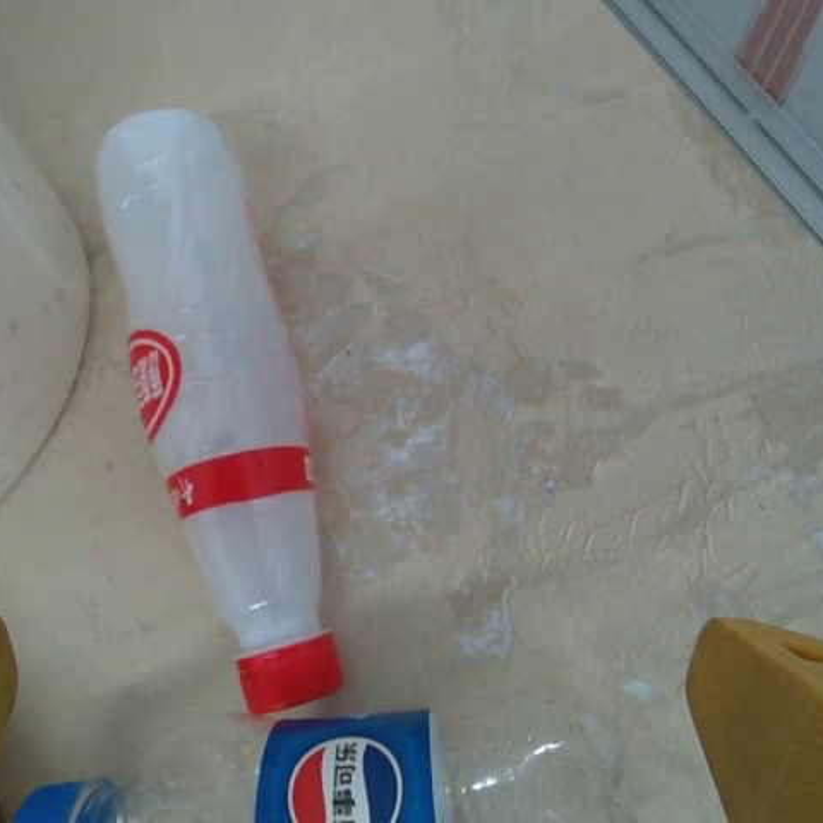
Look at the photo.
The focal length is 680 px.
Prompt: Which half of a non-mirrored copy of this photo contains the white red-capped bottle @ (204, 412), right or left?
Response: Left

Prompt: Sweeping your eyes across this photo in one direction, from which side, right or left, should you start so that the blue-labelled bottle @ (350, 772) is seen before the white red-capped bottle @ (204, 412)?
Response: Right

